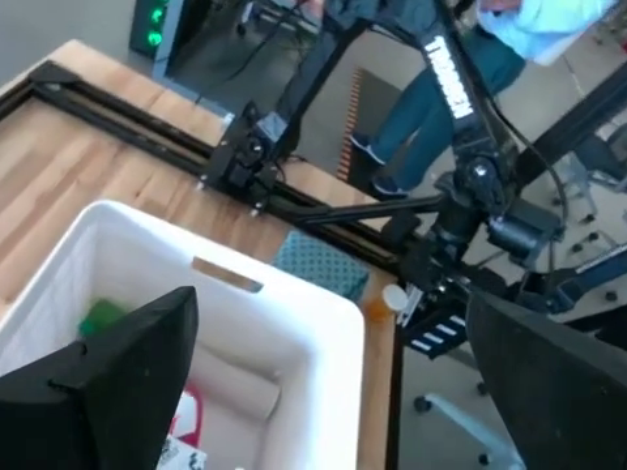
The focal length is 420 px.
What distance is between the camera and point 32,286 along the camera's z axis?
1.042ft

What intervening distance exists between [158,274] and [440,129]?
192.3cm

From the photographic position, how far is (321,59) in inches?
22.57

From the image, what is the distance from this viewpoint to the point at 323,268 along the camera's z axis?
69.7 cm

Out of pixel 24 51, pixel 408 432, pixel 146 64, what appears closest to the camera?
pixel 408 432

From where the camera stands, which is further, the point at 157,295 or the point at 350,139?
the point at 350,139

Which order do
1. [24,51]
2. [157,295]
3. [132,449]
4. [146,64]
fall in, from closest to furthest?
1. [132,449]
2. [157,295]
3. [24,51]
4. [146,64]

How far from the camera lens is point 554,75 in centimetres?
448.8

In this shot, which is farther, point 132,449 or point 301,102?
point 301,102

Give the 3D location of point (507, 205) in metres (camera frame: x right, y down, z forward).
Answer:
(0.235, -0.036, 0.520)

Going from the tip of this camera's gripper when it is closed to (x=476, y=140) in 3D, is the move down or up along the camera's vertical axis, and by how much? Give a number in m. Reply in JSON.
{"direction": "up", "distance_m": 0.131}

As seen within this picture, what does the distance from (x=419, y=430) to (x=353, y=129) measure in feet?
5.69

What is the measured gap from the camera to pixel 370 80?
10.218 feet

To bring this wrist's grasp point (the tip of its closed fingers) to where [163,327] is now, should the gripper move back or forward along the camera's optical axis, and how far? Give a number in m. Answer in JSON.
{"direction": "back", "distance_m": 0.027}

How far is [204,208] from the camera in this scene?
72.2 centimetres

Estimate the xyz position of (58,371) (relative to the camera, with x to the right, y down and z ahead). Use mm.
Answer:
(-38, 20, 61)

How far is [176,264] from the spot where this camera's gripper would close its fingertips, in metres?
0.37

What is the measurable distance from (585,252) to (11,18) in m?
3.85

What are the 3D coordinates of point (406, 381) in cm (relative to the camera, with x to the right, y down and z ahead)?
(37.9, 59.8, 172.3)

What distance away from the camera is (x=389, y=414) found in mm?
658

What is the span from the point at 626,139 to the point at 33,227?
12.791 ft

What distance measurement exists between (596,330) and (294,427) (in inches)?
44.56

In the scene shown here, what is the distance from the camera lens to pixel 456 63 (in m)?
0.48

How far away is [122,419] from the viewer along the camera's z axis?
0.07 m

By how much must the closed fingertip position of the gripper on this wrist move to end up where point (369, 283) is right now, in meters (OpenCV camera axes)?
(0.096, 0.072, 0.685)

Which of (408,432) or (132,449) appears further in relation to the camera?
(408,432)

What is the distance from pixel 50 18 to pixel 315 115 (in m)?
1.45
